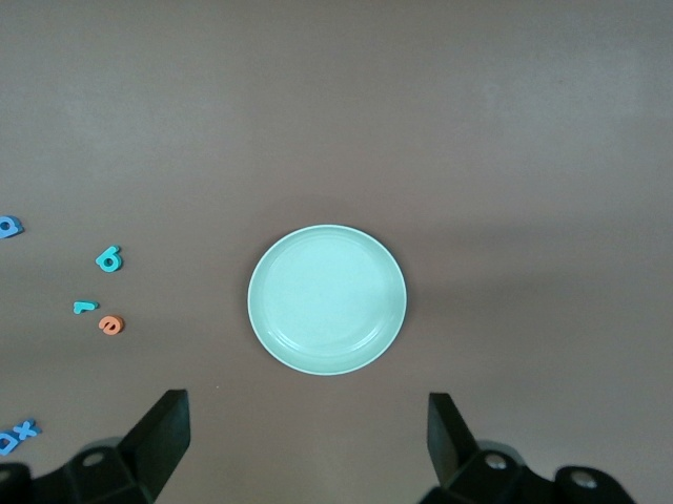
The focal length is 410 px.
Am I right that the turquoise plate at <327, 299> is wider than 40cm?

Nope.

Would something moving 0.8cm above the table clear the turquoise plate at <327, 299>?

Nope.

